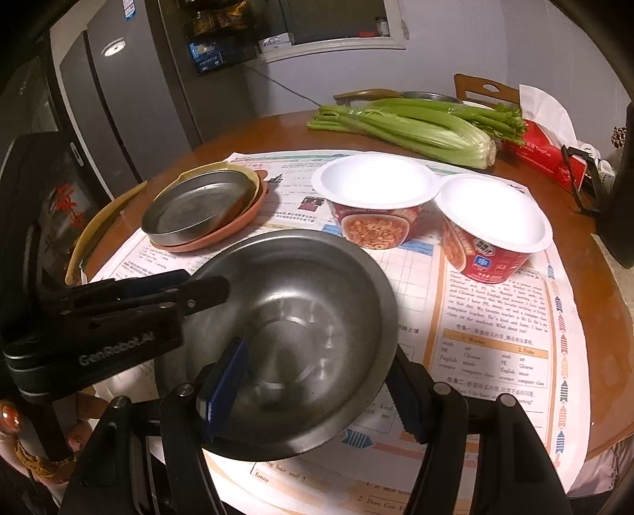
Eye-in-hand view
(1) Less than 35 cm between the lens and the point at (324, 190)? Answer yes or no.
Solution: Yes.
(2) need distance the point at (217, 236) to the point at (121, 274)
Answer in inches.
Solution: Around 6.9 in.
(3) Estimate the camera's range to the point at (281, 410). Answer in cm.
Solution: Around 12.4 cm.
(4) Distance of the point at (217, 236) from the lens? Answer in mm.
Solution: Around 222 mm.
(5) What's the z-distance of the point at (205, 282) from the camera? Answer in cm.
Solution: Around 13.5 cm.
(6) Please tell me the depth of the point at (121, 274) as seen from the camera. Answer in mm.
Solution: Around 253 mm.
